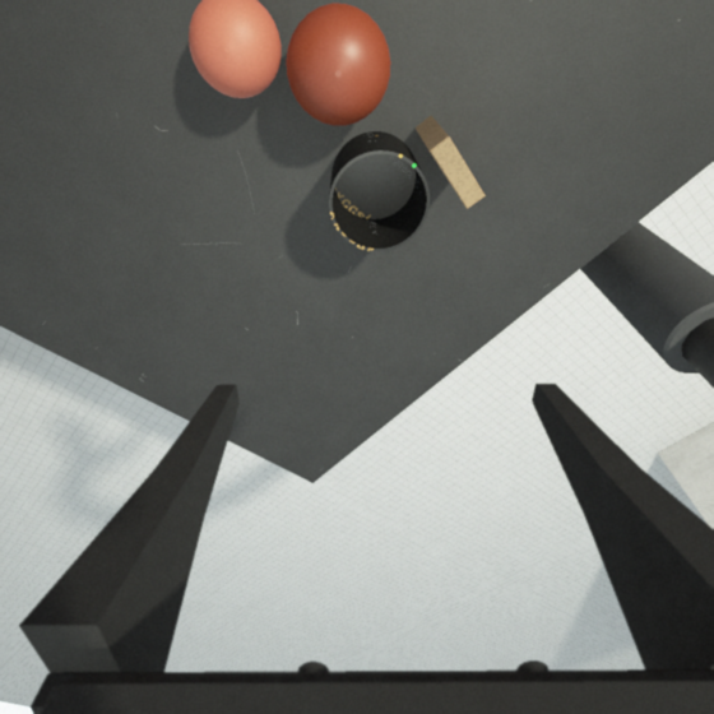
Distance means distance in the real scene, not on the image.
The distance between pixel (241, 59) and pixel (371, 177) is 12.9 cm.
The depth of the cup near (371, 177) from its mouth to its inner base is 6.0 cm.
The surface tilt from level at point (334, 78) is 7°.
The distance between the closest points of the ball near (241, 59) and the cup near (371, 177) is 6.5 cm.
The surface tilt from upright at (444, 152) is 89°.
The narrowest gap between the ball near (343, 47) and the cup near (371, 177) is 1.5 cm.
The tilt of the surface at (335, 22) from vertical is 42°.
